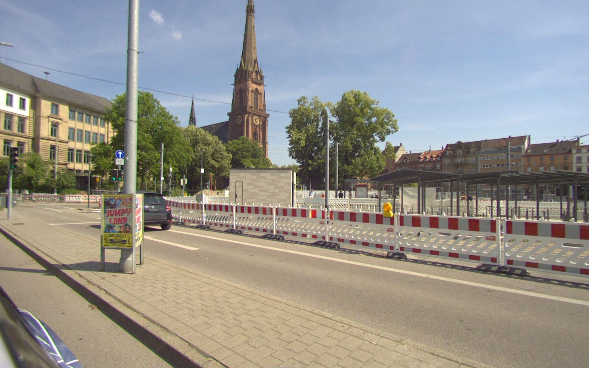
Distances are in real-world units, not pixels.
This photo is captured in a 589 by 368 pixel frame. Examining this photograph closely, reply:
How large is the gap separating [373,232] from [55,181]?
183 feet

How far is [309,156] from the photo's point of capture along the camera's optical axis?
60.7m

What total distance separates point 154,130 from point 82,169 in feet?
75.5

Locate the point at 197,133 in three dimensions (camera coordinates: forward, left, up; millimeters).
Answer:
(67485, 20503, 10545)

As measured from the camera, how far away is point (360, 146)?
52860 millimetres

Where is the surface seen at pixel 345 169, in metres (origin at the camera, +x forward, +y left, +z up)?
(53.97, -9.75, 2.37)

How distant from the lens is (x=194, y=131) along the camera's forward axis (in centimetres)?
7072

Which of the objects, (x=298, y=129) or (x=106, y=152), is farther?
(x=298, y=129)

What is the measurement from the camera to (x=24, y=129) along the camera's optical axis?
5766 centimetres

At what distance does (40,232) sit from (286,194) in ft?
36.1

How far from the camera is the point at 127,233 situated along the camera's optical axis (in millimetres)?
10931

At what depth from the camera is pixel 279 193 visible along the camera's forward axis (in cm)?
1763

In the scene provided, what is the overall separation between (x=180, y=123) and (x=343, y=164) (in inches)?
1359

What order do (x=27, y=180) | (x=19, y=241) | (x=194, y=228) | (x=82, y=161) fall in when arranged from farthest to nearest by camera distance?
(x=82, y=161) → (x=27, y=180) → (x=194, y=228) → (x=19, y=241)

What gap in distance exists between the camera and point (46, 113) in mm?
59532

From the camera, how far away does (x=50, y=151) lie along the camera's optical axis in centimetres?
6072

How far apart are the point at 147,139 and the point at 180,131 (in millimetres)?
6298

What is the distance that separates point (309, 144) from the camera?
57583 mm

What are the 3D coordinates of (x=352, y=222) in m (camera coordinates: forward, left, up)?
(8.69, -1.78, -1.08)

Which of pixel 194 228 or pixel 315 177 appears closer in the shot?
pixel 194 228

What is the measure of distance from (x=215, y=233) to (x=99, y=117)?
74.3 m

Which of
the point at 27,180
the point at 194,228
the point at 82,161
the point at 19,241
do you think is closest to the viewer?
the point at 19,241

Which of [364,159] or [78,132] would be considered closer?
[364,159]
